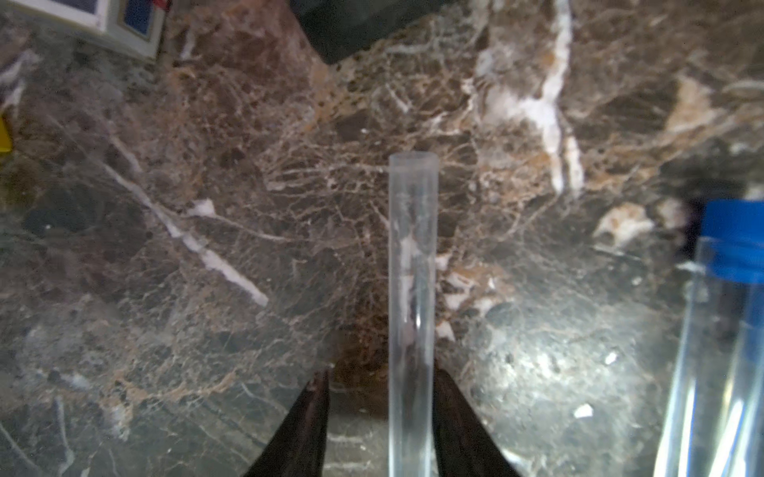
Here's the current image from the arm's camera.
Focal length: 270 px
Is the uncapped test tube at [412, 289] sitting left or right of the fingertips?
Right, that's it.
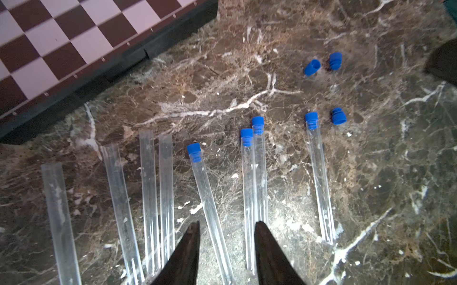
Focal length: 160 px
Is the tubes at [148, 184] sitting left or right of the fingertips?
Left, that's it.
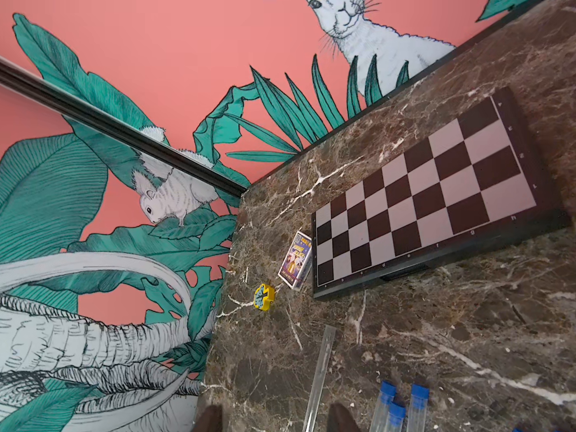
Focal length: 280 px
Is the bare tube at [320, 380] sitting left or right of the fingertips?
Right, that's it.
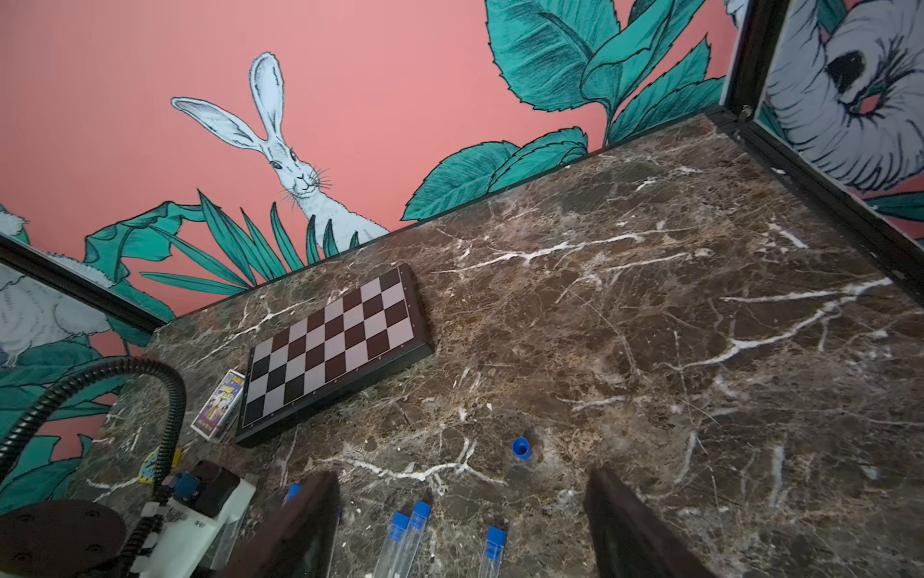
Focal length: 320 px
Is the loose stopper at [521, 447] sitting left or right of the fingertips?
Right, that's it.
